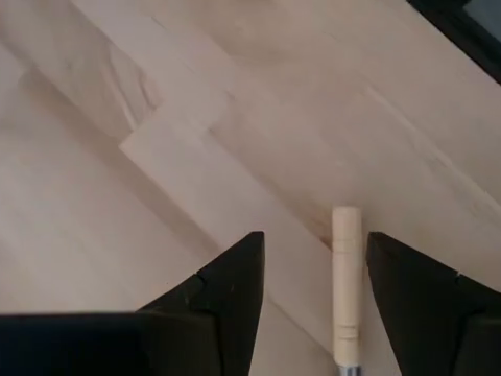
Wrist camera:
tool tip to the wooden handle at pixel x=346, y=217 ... 4 inches.
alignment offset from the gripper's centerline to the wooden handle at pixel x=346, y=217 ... Right by 1 inch / down by 1 inch.
